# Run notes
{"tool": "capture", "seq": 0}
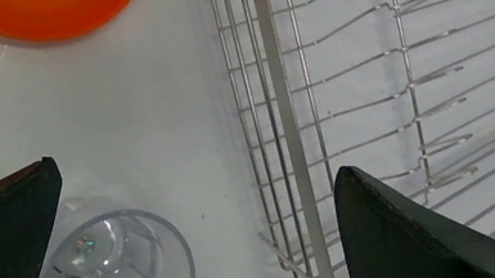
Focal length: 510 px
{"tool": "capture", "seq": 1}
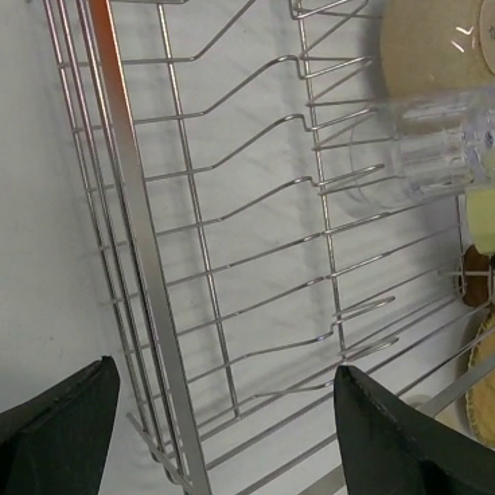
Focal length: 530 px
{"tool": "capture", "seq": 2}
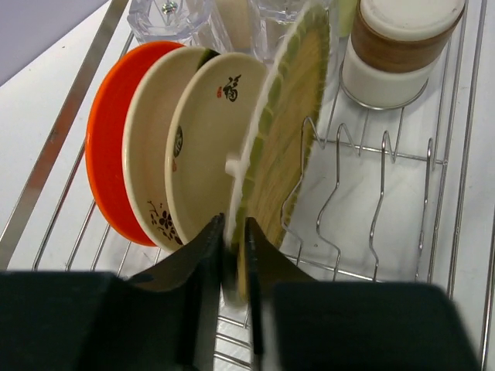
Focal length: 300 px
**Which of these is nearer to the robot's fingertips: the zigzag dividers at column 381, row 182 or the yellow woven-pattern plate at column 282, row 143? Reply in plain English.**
The yellow woven-pattern plate is closer.

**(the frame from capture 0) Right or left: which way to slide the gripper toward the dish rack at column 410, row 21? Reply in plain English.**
Right for the dish rack at column 410, row 21.

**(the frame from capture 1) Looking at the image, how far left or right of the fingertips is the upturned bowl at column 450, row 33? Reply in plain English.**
That's 146 mm to the right.

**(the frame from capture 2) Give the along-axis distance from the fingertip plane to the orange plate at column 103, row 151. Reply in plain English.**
About 44 mm, forward only.

